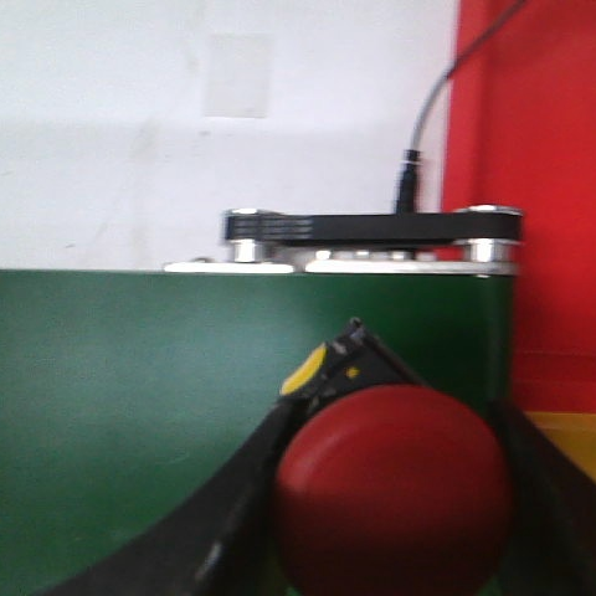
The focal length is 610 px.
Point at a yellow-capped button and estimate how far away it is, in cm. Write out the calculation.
Pixel: (312, 365)
Endpoints: (282, 395), (326, 349)
Size in the image = sqrt((326 - 282)**2 + (395 - 349)**2) = 64 px
Actual size ~ 1.2 cm
Distance from the camera = focal length * actual size / size in the image = 610 * 1.2 / 64 = 11.4 cm
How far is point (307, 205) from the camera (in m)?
0.29
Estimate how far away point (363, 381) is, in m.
0.11
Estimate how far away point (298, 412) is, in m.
0.11
